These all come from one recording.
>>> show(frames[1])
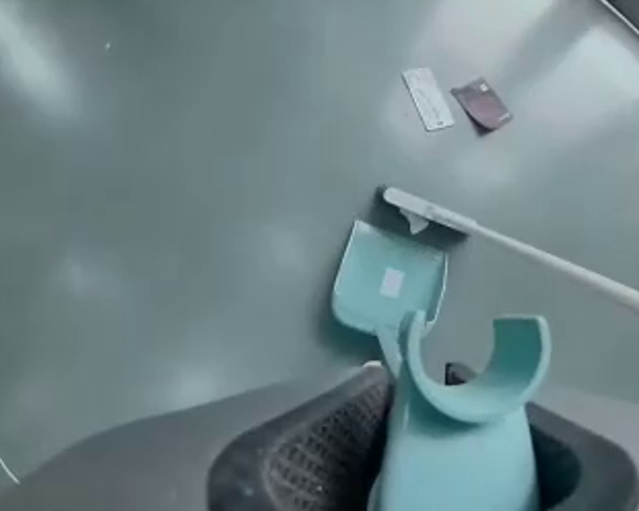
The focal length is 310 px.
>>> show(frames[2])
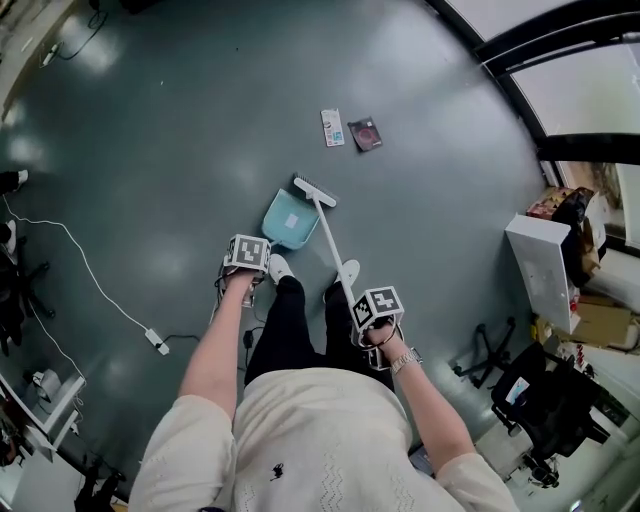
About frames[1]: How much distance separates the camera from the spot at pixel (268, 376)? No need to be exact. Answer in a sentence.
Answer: The spot at pixel (268, 376) lies at roughly 76 cm from the camera.
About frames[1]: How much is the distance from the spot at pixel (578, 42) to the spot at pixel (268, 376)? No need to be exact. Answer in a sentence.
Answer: distance from the spot at pixel (578, 42) to the spot at pixel (268, 376) is roughly 168 cm
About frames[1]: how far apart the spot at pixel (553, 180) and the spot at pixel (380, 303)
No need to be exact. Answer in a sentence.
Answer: Measured in 3D, the distance from the spot at pixel (553, 180) to the spot at pixel (380, 303) is 68 cm.
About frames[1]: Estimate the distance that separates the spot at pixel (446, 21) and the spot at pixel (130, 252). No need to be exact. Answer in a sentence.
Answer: In the real scene, the spot at pixel (446, 21) and the spot at pixel (130, 252) are separated by 121 cm, point to point.
